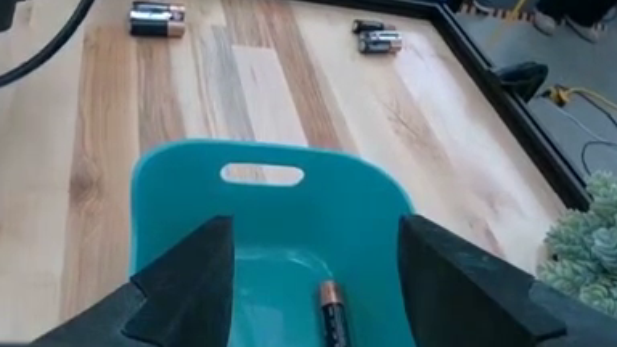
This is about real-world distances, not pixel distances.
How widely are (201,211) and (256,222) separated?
0.04 m

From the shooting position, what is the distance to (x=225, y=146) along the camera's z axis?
271 mm

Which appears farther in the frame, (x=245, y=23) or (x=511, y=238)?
(x=245, y=23)

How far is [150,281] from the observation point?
75 millimetres

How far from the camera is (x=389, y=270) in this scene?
289 mm

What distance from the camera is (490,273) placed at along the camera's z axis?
80mm

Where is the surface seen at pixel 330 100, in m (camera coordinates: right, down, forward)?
(0.018, -0.066, 0.470)

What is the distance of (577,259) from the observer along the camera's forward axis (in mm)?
311

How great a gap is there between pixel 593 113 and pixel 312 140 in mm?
2574

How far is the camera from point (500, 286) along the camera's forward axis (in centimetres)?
7.5

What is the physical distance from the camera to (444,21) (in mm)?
635

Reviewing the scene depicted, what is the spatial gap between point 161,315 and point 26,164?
0.30 metres

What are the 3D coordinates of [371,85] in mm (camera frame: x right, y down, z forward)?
(60, -85, 507)

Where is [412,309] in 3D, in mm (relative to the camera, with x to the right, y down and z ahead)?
(19, 25, 98)

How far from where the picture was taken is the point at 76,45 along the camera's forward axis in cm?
40.8

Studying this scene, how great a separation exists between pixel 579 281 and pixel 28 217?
0.31 metres

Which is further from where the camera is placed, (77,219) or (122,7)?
(122,7)

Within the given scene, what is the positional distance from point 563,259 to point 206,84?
0.29 m

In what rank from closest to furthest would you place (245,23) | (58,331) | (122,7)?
(58,331) → (122,7) → (245,23)

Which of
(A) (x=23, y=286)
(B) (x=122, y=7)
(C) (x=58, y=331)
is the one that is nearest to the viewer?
(C) (x=58, y=331)

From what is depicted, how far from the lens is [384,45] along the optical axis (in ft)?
1.81

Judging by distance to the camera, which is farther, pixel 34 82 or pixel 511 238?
pixel 511 238
